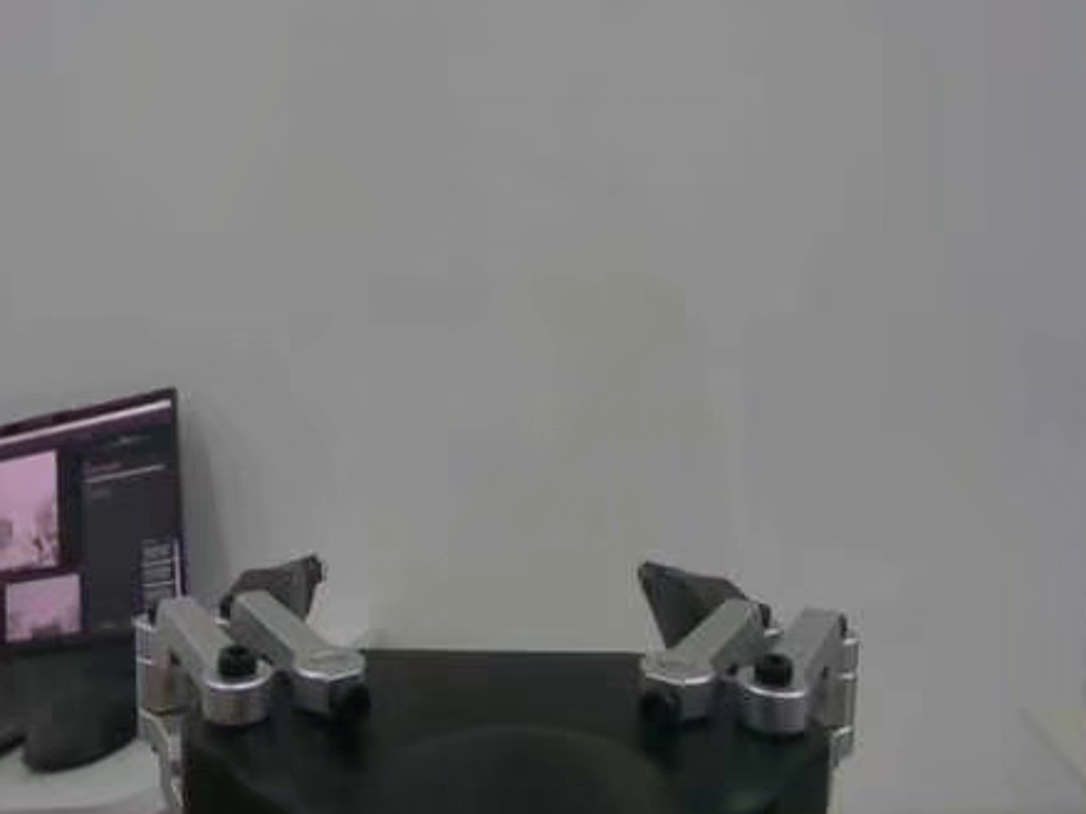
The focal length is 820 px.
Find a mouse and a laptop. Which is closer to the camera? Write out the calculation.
Mouse: at (82, 721), depth ≈ 51.5 cm
Laptop: at (48, 515), depth ≈ 84.4 cm
Compare the depths: 51.5 < 84.4
Answer: mouse
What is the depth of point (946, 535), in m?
0.627
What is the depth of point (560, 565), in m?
0.721
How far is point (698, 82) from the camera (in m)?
0.705
